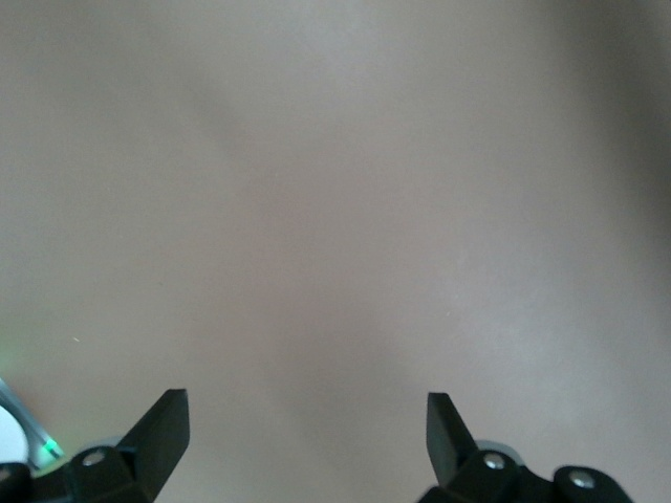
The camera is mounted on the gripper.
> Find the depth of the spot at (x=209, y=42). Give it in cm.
44.1
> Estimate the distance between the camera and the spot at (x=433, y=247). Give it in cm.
48.4
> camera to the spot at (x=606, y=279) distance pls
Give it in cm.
48.7
